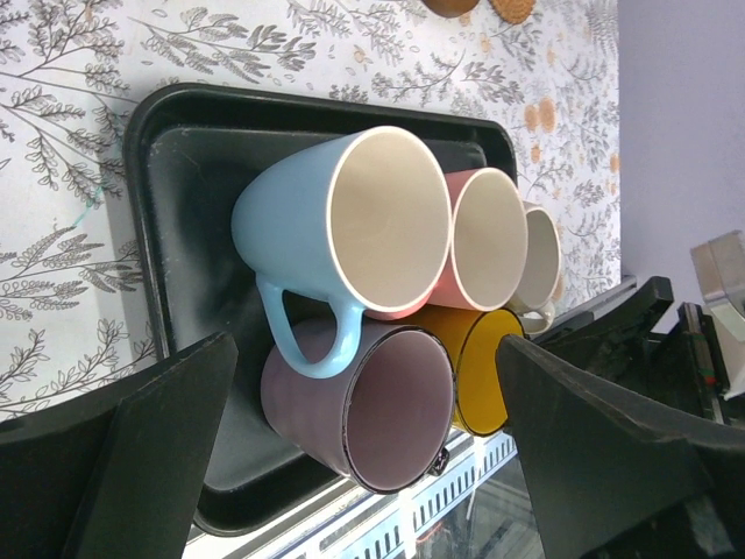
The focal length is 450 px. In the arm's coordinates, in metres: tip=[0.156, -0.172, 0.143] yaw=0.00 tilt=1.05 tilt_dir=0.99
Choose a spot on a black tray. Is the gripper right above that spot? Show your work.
Black tray: at (200, 140)
Spot straight below the gripper: (195, 307)
Gap right in the picture ≈ 0.004 m
Gap up in the picture ≈ 0.090 m
Picture right, in the arm's axes = (cos(yaw), sin(yaw)) = (cos(0.00), sin(0.00)) = (1.000, 0.000)
Picture up, in the arm's axes = (-sin(yaw), cos(yaw)) = (0.000, 1.000)
Move = gap right × picture right + gap up × picture up = 0.004 × (1.000, 0.000) + 0.090 × (0.000, 1.000) = (0.004, 0.090) m
New position = tip + move = (0.156, -0.172) + (0.004, 0.090) = (0.160, -0.082) m
Distance to move = √(0.004² + 0.090²) = 0.090 m
Lined up (within 0.02 m)? 0.090 ≥ 0.02, so no
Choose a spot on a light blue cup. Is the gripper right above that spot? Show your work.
Light blue cup: at (342, 226)
Spot straight below the gripper: (195, 307)
Gap right in the picture ≈ 0.068 m
Gap up in the picture ≈ 0.045 m
Picture right, in the arm's axes = (cos(yaw), sin(yaw)) = (cos(0.00), sin(0.00)) = (1.000, 0.000)
Picture up, in the arm's axes = (-sin(yaw), cos(yaw)) = (0.000, 1.000)
Move = gap right × picture right + gap up × picture up = 0.068 × (1.000, 0.000) + 0.045 × (0.000, 1.000) = (0.068, 0.045) m
New position = tip + move = (0.156, -0.172) + (0.068, 0.045) = (0.224, -0.127) m
Distance to move = √(0.068² + 0.045²) = 0.082 m
Lined up (within 0.02 m)? 0.082 ≥ 0.02, so no
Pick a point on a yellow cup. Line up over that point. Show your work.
Yellow cup: at (472, 334)
Spot straight below the gripper: (195, 307)
Gap right in the picture ≈ 0.152 m
Gap up in the picture ≈ -0.023 m
Picture right, in the arm's axes = (cos(yaw), sin(yaw)) = (cos(0.00), sin(0.00)) = (1.000, 0.000)
Picture up, in the arm's axes = (-sin(yaw), cos(yaw)) = (0.000, 1.000)
Move = gap right × picture right + gap up × picture up = 0.152 × (1.000, 0.000) + (-0.023) × (0.000, 1.000) = (0.152, -0.023) m
New position = tip + move = (0.156, -0.172) + (0.152, -0.023) = (0.308, -0.195) m
Distance to move = √(0.152² + (-0.023)²) = 0.154 m
Lined up before the move (within 0.02 m)? 0.154 ≥ 0.02, so no
